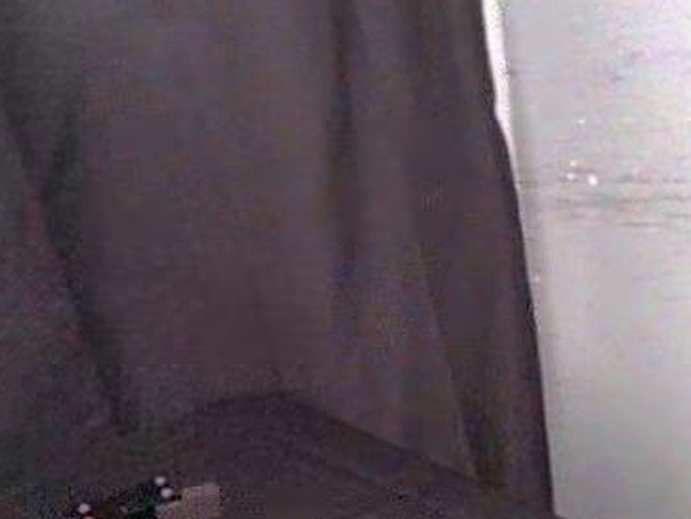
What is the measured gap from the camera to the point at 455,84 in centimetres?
82.9

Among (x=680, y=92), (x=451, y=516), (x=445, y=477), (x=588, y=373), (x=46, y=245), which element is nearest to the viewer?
(x=451, y=516)

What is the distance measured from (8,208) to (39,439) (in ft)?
0.79

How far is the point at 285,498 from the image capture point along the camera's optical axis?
607 millimetres

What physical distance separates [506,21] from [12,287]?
0.58m

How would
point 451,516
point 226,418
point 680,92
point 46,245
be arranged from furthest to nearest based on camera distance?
point 226,418 > point 46,245 > point 680,92 > point 451,516

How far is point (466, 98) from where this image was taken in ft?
2.72

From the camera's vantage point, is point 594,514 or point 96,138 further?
point 594,514

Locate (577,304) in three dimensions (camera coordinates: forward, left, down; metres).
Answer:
(0.846, -0.259, 0.051)

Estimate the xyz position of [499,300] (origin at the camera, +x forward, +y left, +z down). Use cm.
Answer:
(85.8, -17.4, 4.8)

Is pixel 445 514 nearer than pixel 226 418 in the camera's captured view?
Yes

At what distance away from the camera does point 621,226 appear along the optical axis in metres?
0.78

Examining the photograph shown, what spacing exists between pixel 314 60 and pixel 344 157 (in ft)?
0.35

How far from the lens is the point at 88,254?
0.77 metres

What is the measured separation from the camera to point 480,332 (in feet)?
2.87

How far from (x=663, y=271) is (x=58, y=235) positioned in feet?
1.98

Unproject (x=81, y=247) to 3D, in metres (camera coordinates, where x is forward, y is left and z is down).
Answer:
(0.764, 0.270, -0.012)

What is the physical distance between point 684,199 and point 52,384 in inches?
25.56

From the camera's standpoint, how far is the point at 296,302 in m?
0.87

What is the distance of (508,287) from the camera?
85.2cm

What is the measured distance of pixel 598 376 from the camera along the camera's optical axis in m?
0.85

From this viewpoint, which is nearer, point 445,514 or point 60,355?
point 445,514

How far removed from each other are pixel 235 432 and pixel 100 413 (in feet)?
0.51
